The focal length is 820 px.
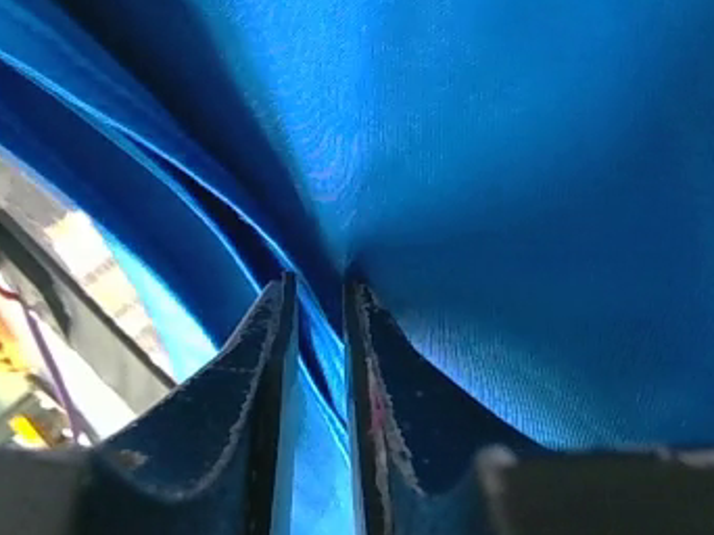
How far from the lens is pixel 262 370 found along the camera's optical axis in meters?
0.10

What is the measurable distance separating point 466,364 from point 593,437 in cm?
2.3

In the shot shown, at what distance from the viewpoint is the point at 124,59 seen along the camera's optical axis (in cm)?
13.9

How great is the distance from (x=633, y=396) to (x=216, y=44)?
0.253 ft

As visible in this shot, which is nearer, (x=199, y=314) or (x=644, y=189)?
(x=644, y=189)

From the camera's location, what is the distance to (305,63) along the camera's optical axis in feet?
0.36

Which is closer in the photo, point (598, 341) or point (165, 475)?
point (165, 475)

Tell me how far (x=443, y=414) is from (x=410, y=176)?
0.03m

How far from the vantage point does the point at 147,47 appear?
133 millimetres

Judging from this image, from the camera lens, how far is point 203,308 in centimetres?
17.9

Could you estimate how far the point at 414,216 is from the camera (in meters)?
0.12

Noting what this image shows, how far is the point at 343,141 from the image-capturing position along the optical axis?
0.12m

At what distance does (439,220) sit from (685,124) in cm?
4.3

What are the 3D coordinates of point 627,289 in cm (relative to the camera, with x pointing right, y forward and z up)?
(3.1, 9.5, -0.2)

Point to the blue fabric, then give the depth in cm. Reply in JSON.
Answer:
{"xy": [606, 61], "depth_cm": 7.5}

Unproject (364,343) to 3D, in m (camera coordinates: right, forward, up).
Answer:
(0.001, 0.115, -0.010)

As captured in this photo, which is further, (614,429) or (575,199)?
(614,429)

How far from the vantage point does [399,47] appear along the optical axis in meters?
0.09
